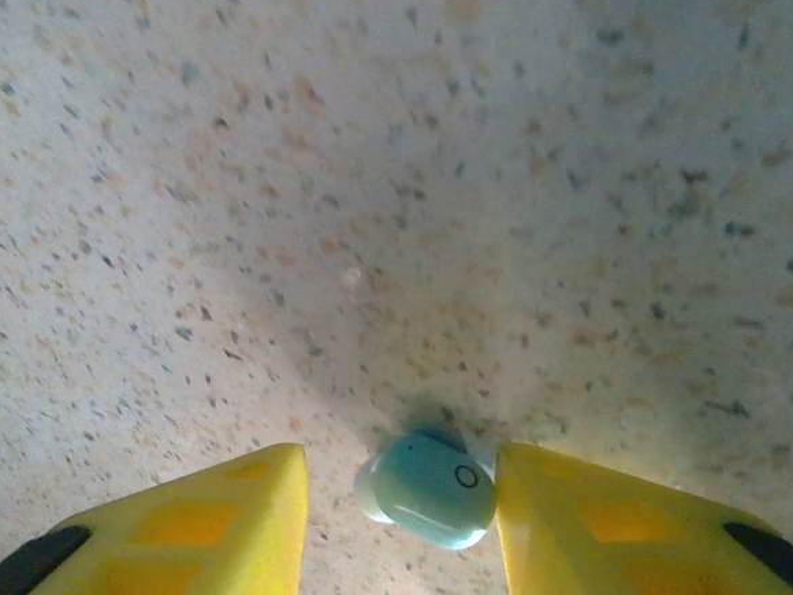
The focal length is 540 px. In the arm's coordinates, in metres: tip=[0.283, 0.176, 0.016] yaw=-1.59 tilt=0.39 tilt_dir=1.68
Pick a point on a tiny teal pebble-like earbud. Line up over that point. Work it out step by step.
Tiny teal pebble-like earbud: pixel (425, 486)
Going straight down, the gripper lands at: (401, 471)
Offset right in the picture ≈ 0.006 m
Offset up in the picture ≈ 0.002 m
Picture right, in the arm's axes = (cos(yaw), sin(yaw)) = (cos(-1.59), sin(-1.59)) = (-0.019, -1.000)
Picture up, in the arm's axes = (-sin(yaw), cos(yaw)) = (1.000, -0.019)
Move = offset right · picture right + offset up · picture up = 0.006 · (-0.019, -1.000) + 0.002 · (1.000, -0.019) = (0.002, -0.006) m
Target = tip + move = (0.283, 0.176) + (0.002, -0.006) = (0.285, 0.170) m
Distance to move = √(0.002² + (-0.006)²) = 0.006 m
Already lined up (within 0.02 m)? 0.006 < 0.02, so yes
